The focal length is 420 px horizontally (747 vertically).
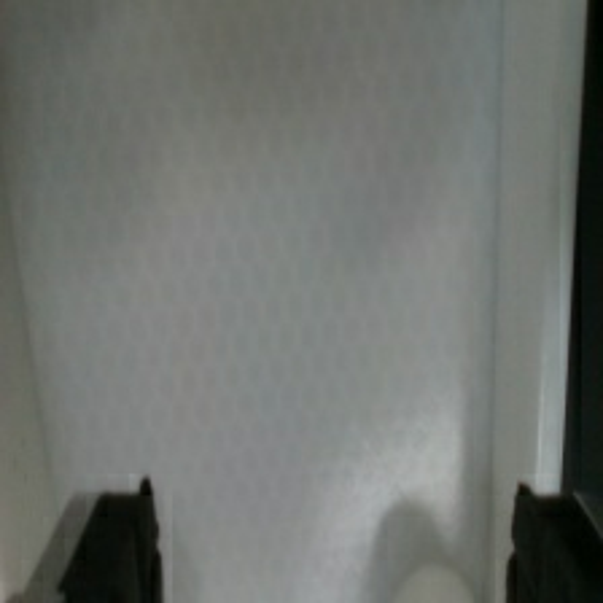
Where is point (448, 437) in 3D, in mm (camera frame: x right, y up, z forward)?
(45, -25, 136)

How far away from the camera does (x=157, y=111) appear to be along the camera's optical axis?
0.118 metres

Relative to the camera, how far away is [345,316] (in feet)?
0.422

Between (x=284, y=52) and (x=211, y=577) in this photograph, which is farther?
(x=211, y=577)

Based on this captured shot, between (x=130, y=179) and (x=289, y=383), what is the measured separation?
5.7cm

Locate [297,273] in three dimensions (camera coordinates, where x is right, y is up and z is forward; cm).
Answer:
(-0.2, 0.4, 12.6)

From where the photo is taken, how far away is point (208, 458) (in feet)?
0.442

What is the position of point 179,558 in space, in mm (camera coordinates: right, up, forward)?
(-42, -48, 140)

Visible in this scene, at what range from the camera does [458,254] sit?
127mm

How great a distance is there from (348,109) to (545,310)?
0.195 feet

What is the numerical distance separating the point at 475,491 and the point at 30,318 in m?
0.141

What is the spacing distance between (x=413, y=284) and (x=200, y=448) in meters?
0.072

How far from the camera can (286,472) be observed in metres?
0.136

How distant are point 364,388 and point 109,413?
0.259 feet

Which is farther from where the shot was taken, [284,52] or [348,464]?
[348,464]

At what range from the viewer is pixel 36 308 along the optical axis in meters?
0.126

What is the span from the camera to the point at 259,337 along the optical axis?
0.129 m

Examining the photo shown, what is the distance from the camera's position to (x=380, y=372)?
132 millimetres

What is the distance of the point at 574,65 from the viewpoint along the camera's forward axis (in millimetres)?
117
